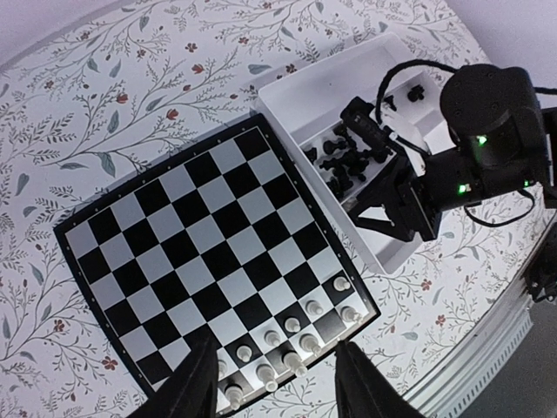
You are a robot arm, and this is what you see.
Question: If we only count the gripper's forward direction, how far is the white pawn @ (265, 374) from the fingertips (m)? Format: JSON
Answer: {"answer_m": 0.116}

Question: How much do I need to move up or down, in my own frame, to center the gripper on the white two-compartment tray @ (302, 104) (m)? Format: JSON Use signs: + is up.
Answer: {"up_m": 0.045}

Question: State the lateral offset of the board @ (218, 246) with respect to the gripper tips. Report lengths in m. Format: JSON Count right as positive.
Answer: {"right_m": -0.062}

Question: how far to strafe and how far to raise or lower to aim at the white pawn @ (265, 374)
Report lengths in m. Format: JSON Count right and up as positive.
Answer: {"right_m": -0.012, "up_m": -0.198}

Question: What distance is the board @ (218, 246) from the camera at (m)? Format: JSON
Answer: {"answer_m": 0.304}

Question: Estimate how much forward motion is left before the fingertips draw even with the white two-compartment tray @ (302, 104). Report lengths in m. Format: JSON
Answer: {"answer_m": 0.327}

